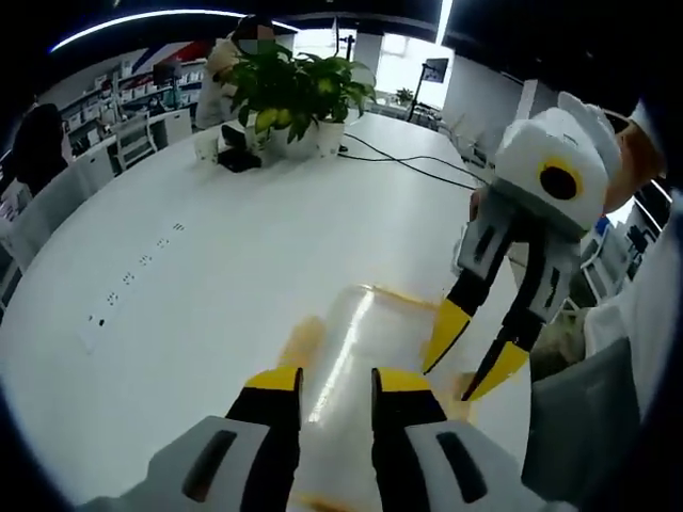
Find the distance between the container located at column 358, row 352 and the camera.
0.22 m or so.
Can you measure the container located at column 358, row 352 to pixel column 304, row 326?
The distance is about 0.06 m.
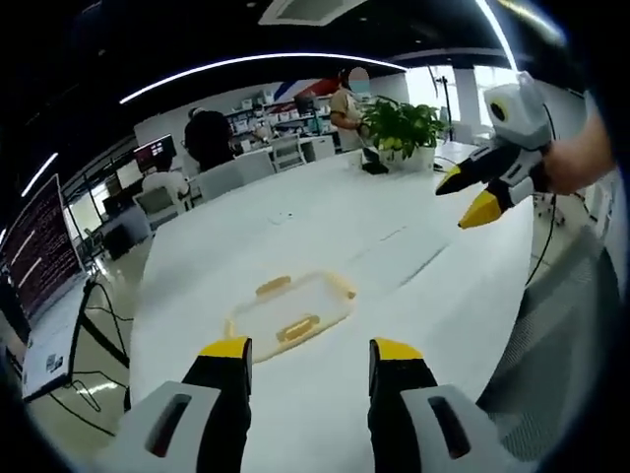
Find the distance between the potted plant located at column 398, row 125 and the camera.
0.67 m or so.
Can you measure the potted plant located at column 398, row 125 to pixel column 187, row 280?
The distance is about 0.87 m.
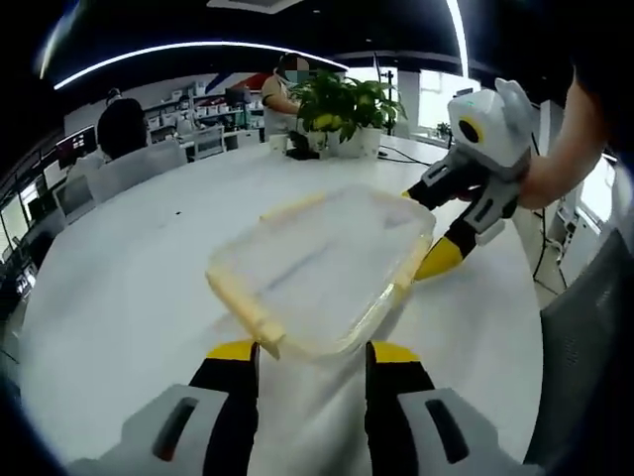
Find the distance between the potted plant located at column 346, row 109 and the camera.
0.55 m or so.
Can you measure the potted plant located at column 346, row 109 to pixel column 148, row 222?
The distance is about 0.62 m.
